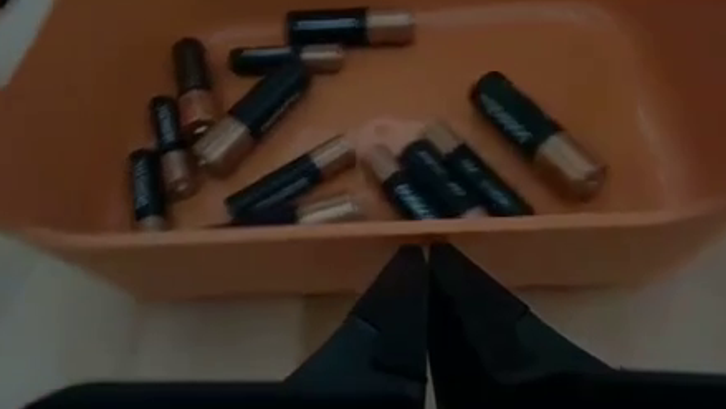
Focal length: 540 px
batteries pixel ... (296, 178)
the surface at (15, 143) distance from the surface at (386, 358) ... 128 mm.
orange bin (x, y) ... (321, 254)
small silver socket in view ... No.
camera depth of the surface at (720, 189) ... 149 mm.
